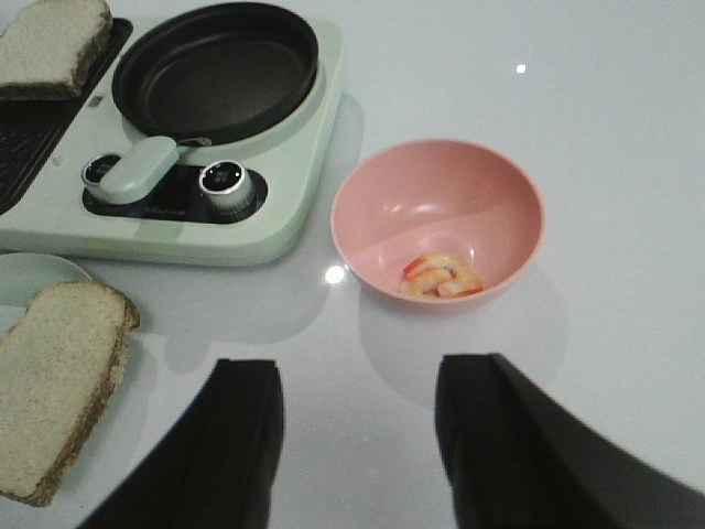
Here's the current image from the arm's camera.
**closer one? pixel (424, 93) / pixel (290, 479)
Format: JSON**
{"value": "pixel (290, 479)"}

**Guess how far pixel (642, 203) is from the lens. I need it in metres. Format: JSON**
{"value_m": 0.394}

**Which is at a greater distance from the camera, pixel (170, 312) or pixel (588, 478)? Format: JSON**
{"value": "pixel (170, 312)"}

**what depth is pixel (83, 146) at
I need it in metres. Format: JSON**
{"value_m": 0.416}

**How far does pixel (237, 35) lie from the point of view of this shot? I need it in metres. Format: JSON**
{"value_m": 0.479}

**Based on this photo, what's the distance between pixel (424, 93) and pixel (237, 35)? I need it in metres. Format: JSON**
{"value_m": 0.174}

